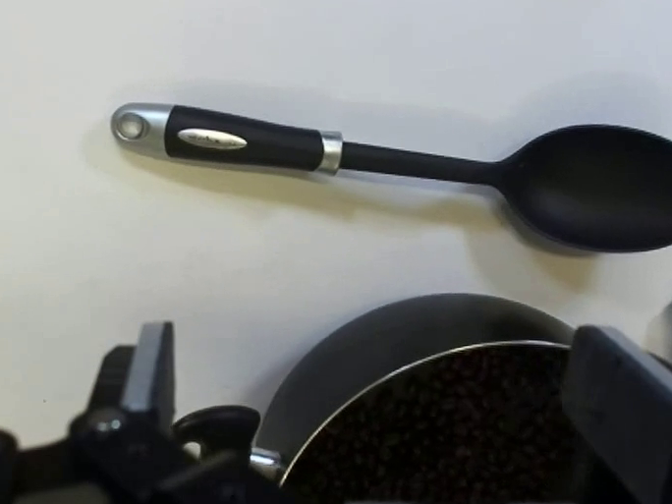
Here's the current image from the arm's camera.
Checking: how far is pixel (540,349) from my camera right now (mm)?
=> about 461 millimetres
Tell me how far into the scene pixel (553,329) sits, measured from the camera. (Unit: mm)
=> about 410 millimetres
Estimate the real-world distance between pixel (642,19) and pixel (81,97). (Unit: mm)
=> about 327 millimetres
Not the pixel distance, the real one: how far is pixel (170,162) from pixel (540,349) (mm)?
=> about 252 millimetres
